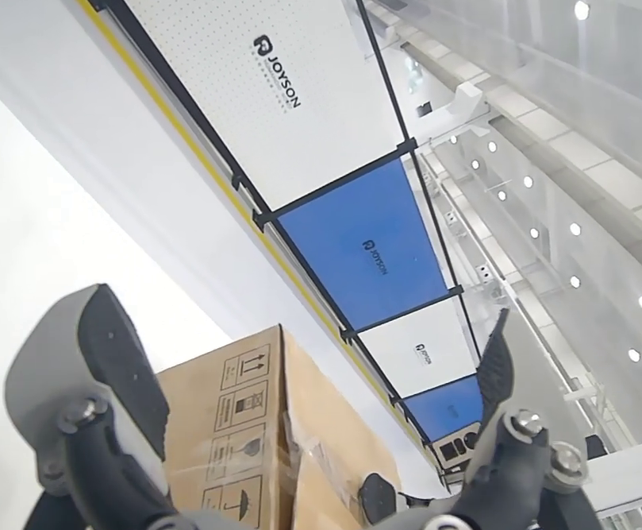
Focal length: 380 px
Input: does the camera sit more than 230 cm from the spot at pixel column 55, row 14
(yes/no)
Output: no
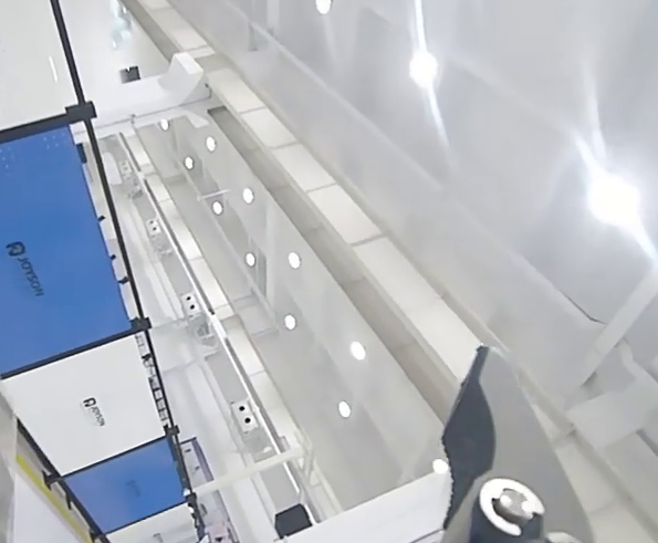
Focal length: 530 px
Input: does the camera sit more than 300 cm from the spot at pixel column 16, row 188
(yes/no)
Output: no
